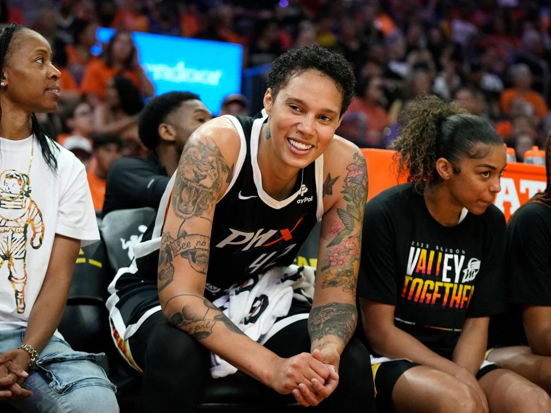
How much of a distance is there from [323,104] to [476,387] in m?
1.17

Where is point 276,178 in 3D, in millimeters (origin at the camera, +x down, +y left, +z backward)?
(-100, -5, -2455)

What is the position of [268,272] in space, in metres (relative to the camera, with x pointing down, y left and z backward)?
(0.25, 0.03, -2.62)

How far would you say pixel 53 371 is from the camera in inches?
88.1

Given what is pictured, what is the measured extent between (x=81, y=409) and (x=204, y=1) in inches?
319

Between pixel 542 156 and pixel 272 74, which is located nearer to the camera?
pixel 272 74

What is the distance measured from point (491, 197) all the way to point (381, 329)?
0.69 m

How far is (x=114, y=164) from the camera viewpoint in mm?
3619

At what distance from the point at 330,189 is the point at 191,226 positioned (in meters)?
0.57

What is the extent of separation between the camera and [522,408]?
243 cm

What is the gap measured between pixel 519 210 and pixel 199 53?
5260 mm

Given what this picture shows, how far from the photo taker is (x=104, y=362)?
2.72 m

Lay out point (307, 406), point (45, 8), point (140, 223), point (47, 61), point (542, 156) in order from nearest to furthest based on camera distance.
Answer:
point (307, 406) < point (47, 61) < point (140, 223) < point (542, 156) < point (45, 8)

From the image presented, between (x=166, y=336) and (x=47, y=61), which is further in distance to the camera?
(x=47, y=61)

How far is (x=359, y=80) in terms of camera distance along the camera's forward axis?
8555 mm

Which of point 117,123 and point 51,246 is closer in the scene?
point 51,246

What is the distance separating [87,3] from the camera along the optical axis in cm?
779

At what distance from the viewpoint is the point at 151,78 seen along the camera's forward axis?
7.38 metres

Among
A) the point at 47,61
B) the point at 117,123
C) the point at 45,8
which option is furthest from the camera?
the point at 45,8

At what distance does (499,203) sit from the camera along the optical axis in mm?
3596

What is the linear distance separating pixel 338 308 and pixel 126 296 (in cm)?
84

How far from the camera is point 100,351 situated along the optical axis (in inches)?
112

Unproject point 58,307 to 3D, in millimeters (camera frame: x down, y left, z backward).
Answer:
(354, 760, -2396)
